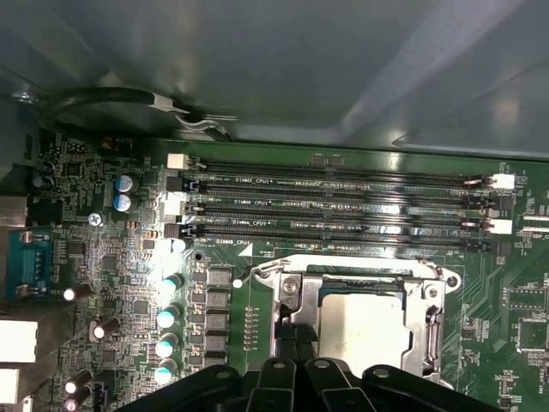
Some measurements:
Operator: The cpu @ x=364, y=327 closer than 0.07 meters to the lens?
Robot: No
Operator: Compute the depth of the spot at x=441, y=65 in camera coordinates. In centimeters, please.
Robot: About 8 centimeters
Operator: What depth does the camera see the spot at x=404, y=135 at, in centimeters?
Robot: About 15 centimeters
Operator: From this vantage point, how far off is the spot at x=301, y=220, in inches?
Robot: About 7 inches
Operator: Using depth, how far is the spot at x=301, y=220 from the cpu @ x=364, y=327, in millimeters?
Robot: About 60 millimeters
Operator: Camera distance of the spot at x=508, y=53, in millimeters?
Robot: About 72 millimeters
